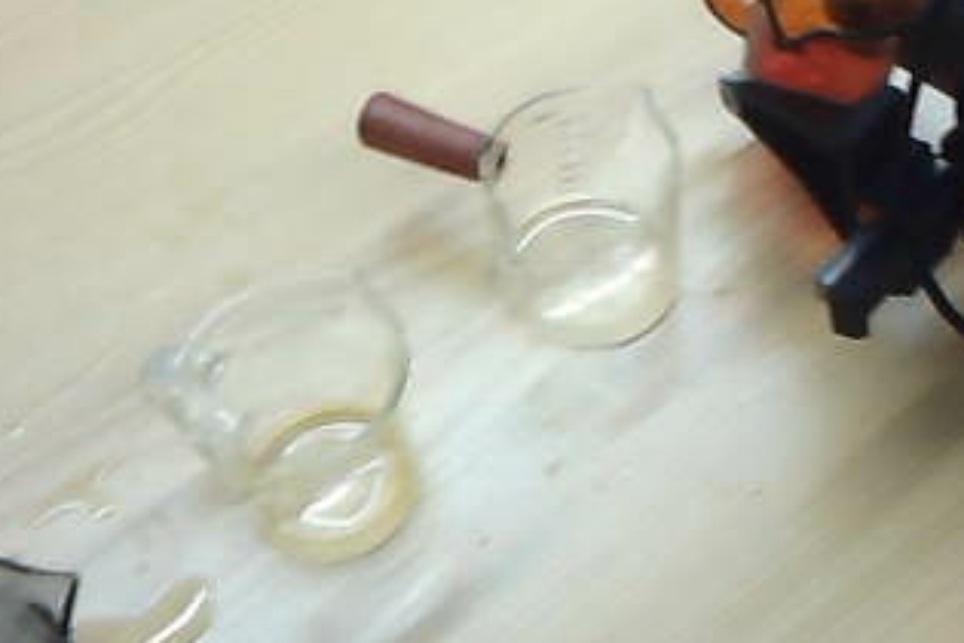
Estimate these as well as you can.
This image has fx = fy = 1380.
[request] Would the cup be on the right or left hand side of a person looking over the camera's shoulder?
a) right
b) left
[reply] b
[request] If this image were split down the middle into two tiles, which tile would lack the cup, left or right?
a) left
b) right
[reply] b
